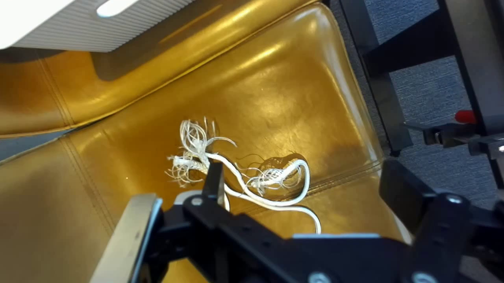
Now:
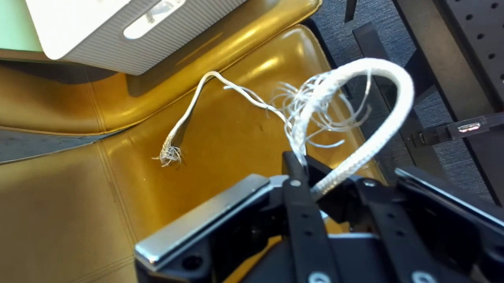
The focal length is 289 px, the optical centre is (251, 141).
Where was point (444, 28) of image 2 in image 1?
[485, 24]
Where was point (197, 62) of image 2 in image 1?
[188, 40]
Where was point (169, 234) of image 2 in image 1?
on the gripper
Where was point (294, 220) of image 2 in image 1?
on the gripper
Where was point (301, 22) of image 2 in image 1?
[321, 0]
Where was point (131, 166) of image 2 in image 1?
[110, 164]
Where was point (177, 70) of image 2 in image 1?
[161, 49]
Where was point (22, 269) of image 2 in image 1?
out of view
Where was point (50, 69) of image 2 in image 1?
out of view
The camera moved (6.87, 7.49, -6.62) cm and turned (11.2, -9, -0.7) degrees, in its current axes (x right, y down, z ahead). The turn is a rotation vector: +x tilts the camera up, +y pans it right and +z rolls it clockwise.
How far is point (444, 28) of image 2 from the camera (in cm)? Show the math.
Same point in image 1: (485, 24)
Lens distortion: small
With the camera's turn undone = (485, 24) rotated by (-11.2, 9, 0.7) degrees = (554, 76)
Parallax in x = 554 - 444 = 110 px
Pixels from centre = 554 - 251 = 303 px
Depth = (focal length * move right - pixels from centre * move ahead) / parallax = (289 * 6.87 - 303 * (-6.62)) / 110 = (1985.43 - (-2005.86)) / 110 = 3991.29 / 110 = 36.3 cm
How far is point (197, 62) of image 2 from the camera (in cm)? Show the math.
Same point in image 1: (188, 40)
Lens distortion: small
With the camera's turn undone = (188, 40) rotated by (-11.2, 9, 0.7) degrees = (237, 101)
Parallax in x = 237 - 197 = 40 px
Pixels from centre = 237 - 251 = -14 px
Depth = (focal length * move right - pixels from centre * move ahead) / parallax = (289 * 6.87 - (-14) * (-6.62)) / 40 = (1985.43 - 92.68) / 40 = 1892.75 / 40 = 47.3 cm
